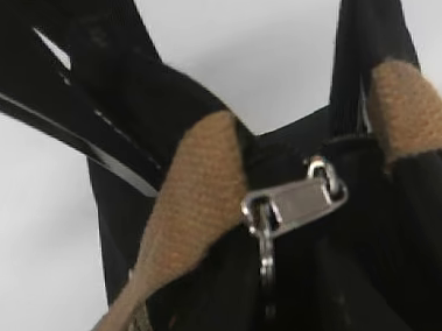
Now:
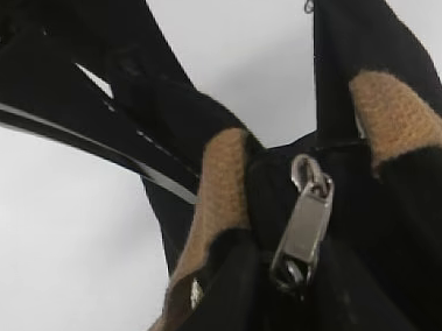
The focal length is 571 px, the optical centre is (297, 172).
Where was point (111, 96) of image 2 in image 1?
[68, 67]
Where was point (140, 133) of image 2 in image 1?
[98, 113]
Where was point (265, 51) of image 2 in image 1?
[243, 37]
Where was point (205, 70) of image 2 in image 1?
[177, 51]
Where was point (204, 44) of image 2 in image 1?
[178, 23]
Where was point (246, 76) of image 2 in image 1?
[221, 61]
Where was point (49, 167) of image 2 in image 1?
out of view
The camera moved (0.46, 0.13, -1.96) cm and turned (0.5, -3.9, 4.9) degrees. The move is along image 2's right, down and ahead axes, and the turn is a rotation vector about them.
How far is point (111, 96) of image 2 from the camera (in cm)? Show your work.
Same point in image 1: (68, 67)
Lens distortion: small
With the camera's turn undone = (68, 67) rotated by (-0.5, 3.9, -4.9) degrees = (105, 92)
Parallax in x = 105 − 111 = -6 px, too small to triangulate
Estimated depth ≈ 16.2 cm
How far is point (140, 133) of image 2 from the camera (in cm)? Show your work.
Same point in image 1: (98, 113)
Lens distortion: small
With the camera's turn undone = (98, 113) rotated by (-0.5, 3.9, -4.9) degrees = (137, 134)
Parallax in x = 137 − 140 = -3 px, too small to triangulate
Estimated depth ≈ 16.2 cm
